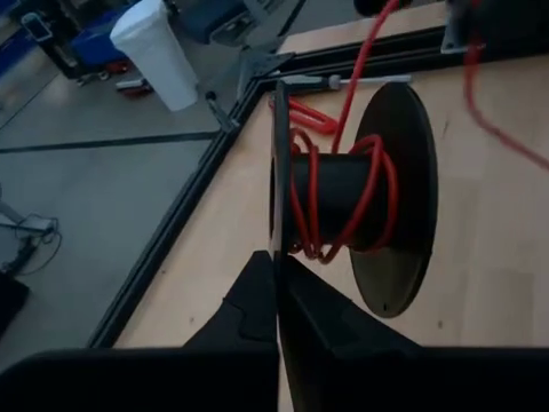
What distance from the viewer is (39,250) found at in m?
2.135

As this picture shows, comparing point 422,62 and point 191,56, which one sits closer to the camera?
point 422,62

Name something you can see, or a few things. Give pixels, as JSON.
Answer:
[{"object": "thin red wire", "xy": [367, 195]}]

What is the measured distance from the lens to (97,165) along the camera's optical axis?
8.318 ft

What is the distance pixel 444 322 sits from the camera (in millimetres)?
306

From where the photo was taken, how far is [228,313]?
69mm

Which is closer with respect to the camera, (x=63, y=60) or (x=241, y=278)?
(x=241, y=278)

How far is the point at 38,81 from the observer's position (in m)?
4.412

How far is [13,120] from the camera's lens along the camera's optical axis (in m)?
4.145

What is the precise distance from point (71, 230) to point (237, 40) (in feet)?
4.785

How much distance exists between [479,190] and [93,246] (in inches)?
77.86

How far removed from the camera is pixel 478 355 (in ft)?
0.121

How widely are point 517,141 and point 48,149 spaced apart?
356.1cm

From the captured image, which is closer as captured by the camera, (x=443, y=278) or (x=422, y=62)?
(x=443, y=278)

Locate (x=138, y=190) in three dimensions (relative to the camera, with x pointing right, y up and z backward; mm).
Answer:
(-797, 90, -2115)

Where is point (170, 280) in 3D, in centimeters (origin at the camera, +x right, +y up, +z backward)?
(-12.9, -9.3, -44.9)

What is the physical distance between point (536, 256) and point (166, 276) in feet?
1.241

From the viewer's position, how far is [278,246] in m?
0.099
